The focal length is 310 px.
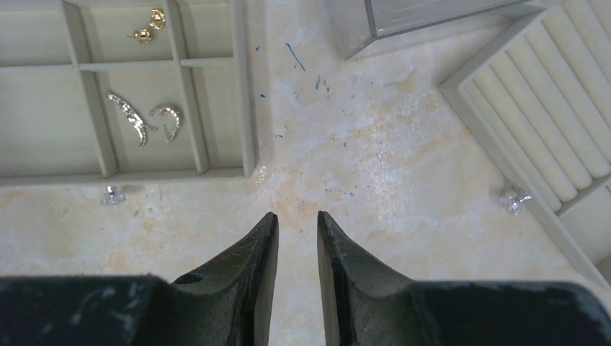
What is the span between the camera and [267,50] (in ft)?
0.780

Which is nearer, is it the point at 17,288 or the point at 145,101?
the point at 17,288

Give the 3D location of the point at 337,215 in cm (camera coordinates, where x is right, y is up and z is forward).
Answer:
(2.8, -3.5, 27.2)

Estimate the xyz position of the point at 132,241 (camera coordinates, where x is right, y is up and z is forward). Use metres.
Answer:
(-0.154, -0.059, 0.275)

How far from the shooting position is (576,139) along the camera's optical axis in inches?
9.52

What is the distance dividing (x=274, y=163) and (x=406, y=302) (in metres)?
0.227

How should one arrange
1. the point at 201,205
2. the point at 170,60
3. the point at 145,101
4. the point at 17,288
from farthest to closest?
1. the point at 201,205
2. the point at 145,101
3. the point at 170,60
4. the point at 17,288

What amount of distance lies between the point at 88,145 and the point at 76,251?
0.100 meters

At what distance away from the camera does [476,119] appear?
9.08 inches

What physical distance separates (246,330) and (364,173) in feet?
0.676

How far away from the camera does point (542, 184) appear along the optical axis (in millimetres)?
250

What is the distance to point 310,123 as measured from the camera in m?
0.252

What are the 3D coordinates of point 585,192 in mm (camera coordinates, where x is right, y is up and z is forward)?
(227, -14, 250)

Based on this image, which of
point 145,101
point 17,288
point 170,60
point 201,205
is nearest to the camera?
point 17,288

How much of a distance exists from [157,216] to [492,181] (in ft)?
0.956

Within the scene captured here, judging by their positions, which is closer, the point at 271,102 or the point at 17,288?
the point at 17,288

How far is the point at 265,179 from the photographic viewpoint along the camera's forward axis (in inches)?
10.34

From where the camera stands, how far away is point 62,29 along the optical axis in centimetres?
23.0

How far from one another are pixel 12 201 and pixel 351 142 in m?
0.293

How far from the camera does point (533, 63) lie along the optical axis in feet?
0.744

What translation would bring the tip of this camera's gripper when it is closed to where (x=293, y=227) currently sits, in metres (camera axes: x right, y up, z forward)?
(-0.007, -0.025, 0.125)

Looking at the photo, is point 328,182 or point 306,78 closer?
point 306,78

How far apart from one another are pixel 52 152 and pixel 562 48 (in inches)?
15.83

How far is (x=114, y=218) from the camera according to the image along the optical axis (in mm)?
269

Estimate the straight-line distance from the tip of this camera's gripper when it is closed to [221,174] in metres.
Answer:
0.112

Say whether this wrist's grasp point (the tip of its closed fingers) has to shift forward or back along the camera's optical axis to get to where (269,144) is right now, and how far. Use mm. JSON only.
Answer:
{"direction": "forward", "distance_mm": 107}

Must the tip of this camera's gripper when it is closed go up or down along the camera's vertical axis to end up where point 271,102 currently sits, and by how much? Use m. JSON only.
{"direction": "up", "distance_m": 0.078}
